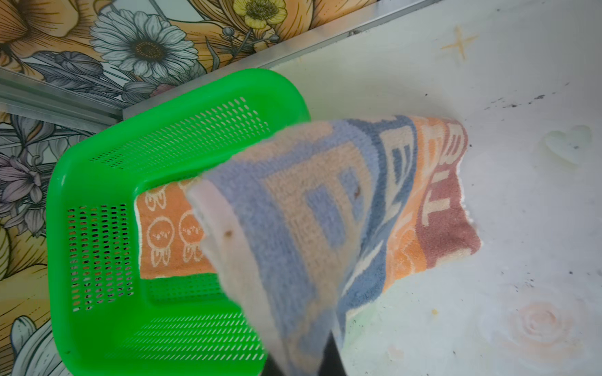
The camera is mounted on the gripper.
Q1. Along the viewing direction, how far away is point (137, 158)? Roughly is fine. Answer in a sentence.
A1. The depth of point (137, 158) is 0.32 m.

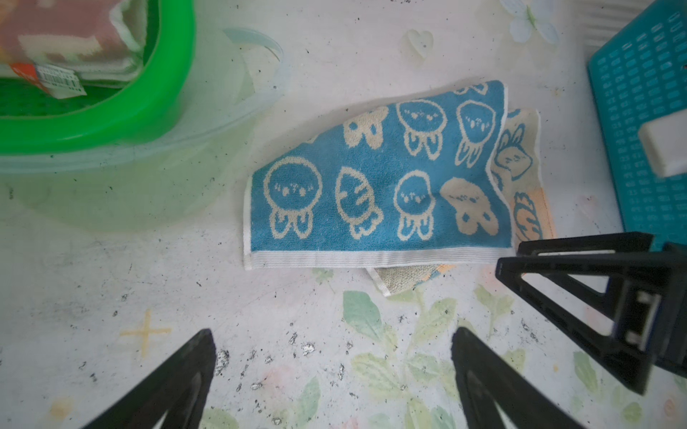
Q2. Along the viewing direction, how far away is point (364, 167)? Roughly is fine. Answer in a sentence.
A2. The depth of point (364, 167) is 0.22 m.

